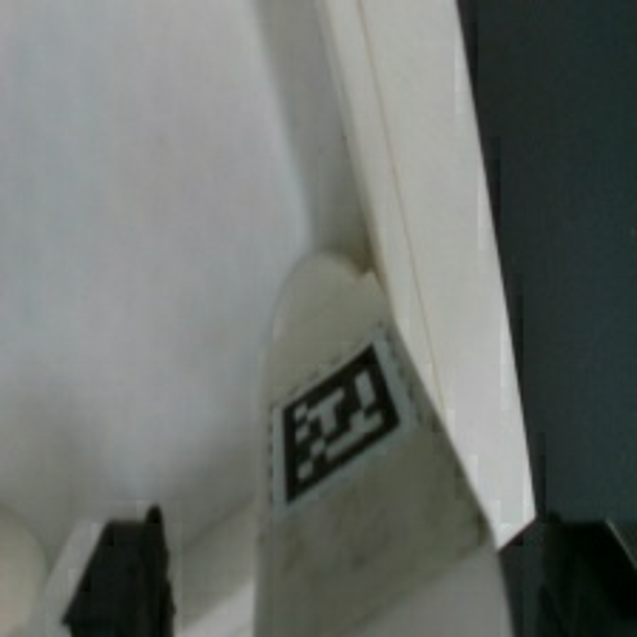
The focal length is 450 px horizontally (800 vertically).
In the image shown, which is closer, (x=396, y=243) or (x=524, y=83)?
(x=396, y=243)

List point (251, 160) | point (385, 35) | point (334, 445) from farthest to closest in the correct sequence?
point (251, 160)
point (385, 35)
point (334, 445)

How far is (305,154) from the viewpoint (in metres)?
0.131

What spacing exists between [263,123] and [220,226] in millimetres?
21

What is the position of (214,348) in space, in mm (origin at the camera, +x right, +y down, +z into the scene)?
(-33, 6, 138)

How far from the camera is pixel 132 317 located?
0.439ft

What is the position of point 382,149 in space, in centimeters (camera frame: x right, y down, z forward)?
(1.4, -2.2, 10.5)

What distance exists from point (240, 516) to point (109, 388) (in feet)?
0.150

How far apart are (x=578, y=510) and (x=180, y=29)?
0.536 feet

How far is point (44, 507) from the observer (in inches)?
5.54

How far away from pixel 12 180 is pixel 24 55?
1.9 centimetres

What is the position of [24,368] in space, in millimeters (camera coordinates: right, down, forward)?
(-88, 9, 133)

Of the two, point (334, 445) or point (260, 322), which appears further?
point (260, 322)

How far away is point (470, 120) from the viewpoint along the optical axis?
0.106 metres

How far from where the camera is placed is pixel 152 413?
14.0 centimetres

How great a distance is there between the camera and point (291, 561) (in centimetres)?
6.3

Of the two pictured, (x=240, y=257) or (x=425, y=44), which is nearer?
(x=425, y=44)

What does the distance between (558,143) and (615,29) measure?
0.97 inches

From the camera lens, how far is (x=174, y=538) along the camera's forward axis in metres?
0.148

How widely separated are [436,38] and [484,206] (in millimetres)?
26

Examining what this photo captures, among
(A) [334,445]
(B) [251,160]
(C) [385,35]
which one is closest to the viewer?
(A) [334,445]

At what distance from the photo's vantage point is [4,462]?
13.7cm

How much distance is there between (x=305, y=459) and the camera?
0.250 feet
